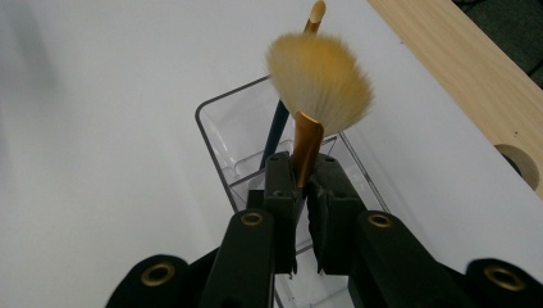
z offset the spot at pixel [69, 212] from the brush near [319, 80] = 15 centimetres
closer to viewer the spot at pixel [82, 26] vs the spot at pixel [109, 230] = The spot at pixel [109, 230]
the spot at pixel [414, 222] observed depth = 22 centimetres
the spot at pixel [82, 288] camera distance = 21 centimetres
